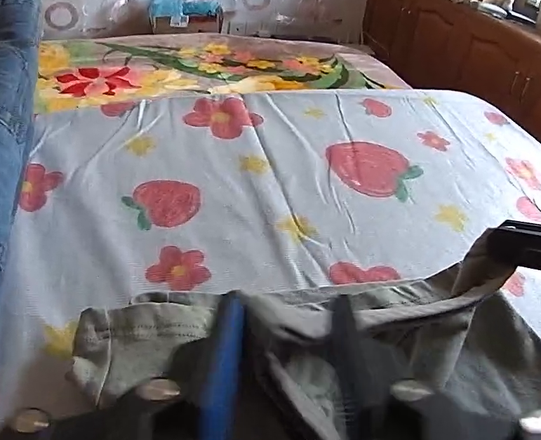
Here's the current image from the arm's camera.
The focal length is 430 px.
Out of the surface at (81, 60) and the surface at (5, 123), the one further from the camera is the surface at (81, 60).
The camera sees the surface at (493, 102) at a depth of 141cm.
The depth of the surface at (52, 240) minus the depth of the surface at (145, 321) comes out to 5cm.
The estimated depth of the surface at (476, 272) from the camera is 19cm.
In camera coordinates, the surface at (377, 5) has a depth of 189cm.
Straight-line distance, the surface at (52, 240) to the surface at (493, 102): 157cm.
